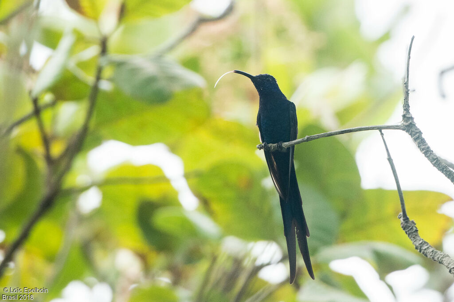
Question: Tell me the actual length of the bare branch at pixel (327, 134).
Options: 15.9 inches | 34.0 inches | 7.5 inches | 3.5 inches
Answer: 3.5 inches

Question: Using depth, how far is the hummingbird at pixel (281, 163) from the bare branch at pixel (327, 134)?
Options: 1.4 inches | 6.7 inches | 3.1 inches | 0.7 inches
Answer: 3.1 inches

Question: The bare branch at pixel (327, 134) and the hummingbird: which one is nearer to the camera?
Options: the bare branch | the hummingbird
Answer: the bare branch

